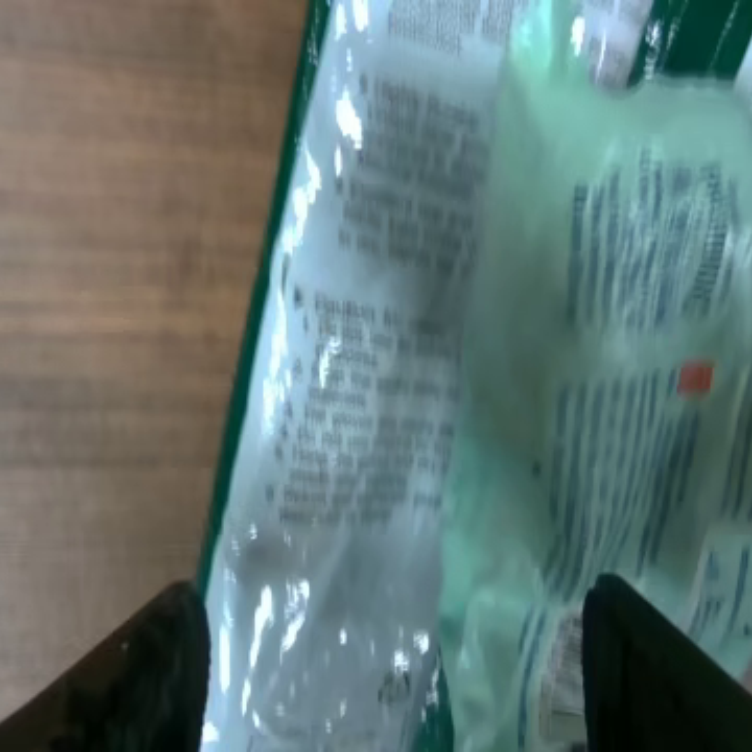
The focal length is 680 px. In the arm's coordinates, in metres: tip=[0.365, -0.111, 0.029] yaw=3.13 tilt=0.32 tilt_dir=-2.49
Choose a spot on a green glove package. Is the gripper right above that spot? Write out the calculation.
Green glove package: pixel (613, 186)
Going straight down, the gripper lands at: (355, 530)
Offset right in the image: about 0.026 m
Offset up in the image: about 0.058 m
Image right, in the arm's axes = (cos(yaw), sin(yaw)) = (cos(3.13), sin(3.13)) = (-1.000, 0.012)
Image up, in the arm's axes = (-sin(yaw), cos(yaw)) = (-0.012, -1.000)
Move = offset right * image right + offset up * image up = 0.026 * (-1.000, 0.012) + 0.058 * (-0.012, -1.000) = (-0.027, -0.058) m
Target = tip + move = (0.365, -0.111) + (-0.027, -0.058) = (0.338, -0.169) m
Length of the move = sqrt((-0.027)^2 + (-0.058)^2) = 0.064 m
Lined up (within 0.02 m)? 0.064 >= 0.02, so no
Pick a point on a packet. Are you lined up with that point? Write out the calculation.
Packet: pixel (320, 573)
Going straight down, the gripper lands at: (355, 530)
Offset right in the image: about -0.006 m
Offset up in the image: about -0.007 m
Image right, in the arm's axes = (cos(yaw), sin(yaw)) = (cos(3.13), sin(3.13)) = (-1.000, 0.012)
Image up, in the arm's axes = (-sin(yaw), cos(yaw)) = (-0.012, -1.000)
Move = offset right * image right + offset up * image up = -0.006 * (-1.000, 0.012) + (-0.007) * (-0.012, -1.000) = (0.006, 0.007) m
Target = tip + move = (0.365, -0.111) + (0.006, 0.007) = (0.371, -0.104) m
Length of the move = sqrt(0.006^2 + 0.007^2) = 0.009 m
Lined up (within 0.02 m)? 0.009 < 0.02, so yes
